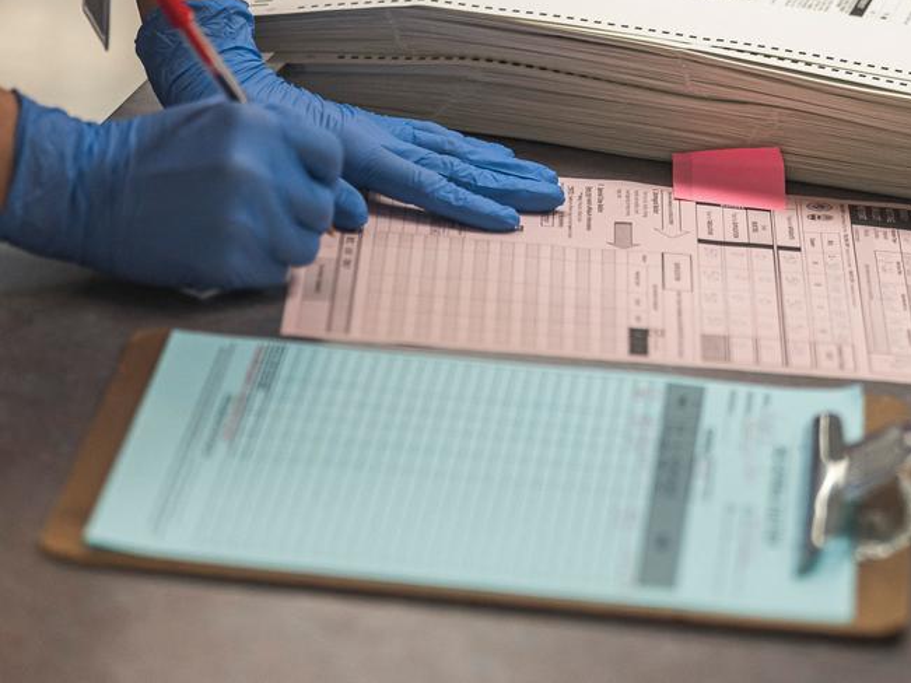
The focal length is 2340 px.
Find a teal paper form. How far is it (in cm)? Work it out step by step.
Pixel: (476, 477)
Edges: (123, 444), (851, 550)
Size in pixels = sqrt((851 - 123)^2 + (550 - 444)^2) = 736 px
True size: about 26.7 cm
Distance = focal length * true size / size in pixels = 2340 * 26.7 / 736 = 84.9 cm
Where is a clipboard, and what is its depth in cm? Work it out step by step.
Pixel: (130, 392)
Edges: (67, 483), (907, 602)
Size in pixels = sqrt((907 - 67)^2 + (602 - 483)^2) = 848 px
True size: about 30.1 cm
Distance = focal length * true size / size in pixels = 2340 * 30.1 / 848 = 83.1 cm
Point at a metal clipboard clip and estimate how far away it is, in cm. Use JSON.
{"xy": [873, 487], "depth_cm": 84.2}
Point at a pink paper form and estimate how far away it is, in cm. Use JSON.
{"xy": [645, 284], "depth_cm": 97.0}
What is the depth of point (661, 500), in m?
0.847
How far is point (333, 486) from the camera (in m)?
0.840
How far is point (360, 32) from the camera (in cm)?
107.3
